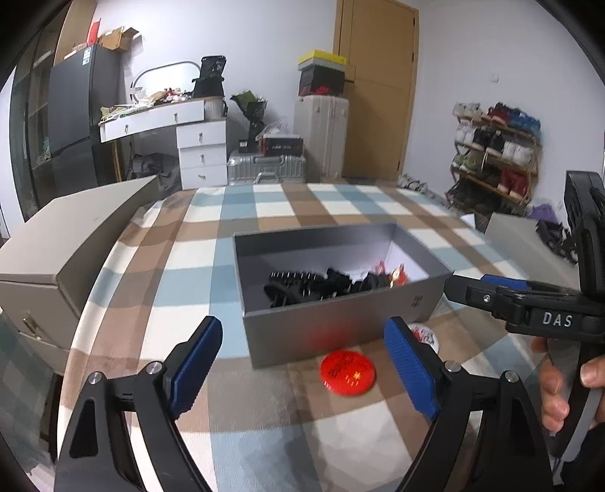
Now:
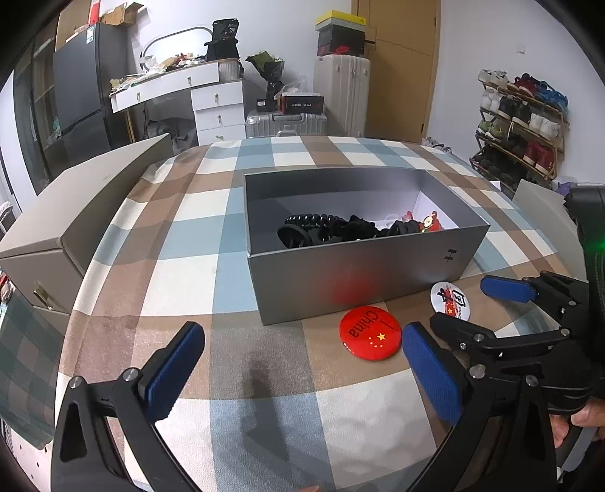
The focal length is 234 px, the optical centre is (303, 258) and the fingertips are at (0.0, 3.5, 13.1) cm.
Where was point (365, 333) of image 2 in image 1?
[343, 373]
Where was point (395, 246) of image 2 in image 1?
[366, 301]
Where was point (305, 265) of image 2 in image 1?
[290, 321]
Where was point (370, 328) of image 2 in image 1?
[347, 368]
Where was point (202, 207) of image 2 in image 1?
[191, 256]
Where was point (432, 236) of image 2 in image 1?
[398, 290]
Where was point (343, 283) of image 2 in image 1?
[322, 333]
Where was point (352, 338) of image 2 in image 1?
[331, 378]
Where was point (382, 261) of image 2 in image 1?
[354, 315]
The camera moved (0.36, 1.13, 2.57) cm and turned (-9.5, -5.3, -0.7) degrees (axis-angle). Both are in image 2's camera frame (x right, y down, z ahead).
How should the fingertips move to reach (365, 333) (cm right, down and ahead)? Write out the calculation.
Same point in image 1: (343, 373)
Lens distortion: too large to triangulate
Estimated depth ≈ 14.2 cm
Right of the camera ≈ 4.1 cm
Down from the camera ≈ 4.9 cm
Offset = (right, down, depth) − fingertips = (4.1, 4.9, 14.2) − (0.0, 3.5, 13.1) = (4.1, 1.4, 1.1) cm
Would the fingertips close on that exact spot? maybe
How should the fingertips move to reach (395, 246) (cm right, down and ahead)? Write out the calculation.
Same point in image 1: (366, 301)
Lens distortion: too large to triangulate
Estimated depth ≈ 12.6 cm
Right of the camera ≈ 5.3 cm
Down from the camera ≈ -0.7 cm
Offset = (right, down, depth) − fingertips = (5.3, -0.7, 12.6) − (0.0, 3.5, 13.1) = (5.3, -4.2, -0.5) cm
Would the fingertips close on that exact spot? no
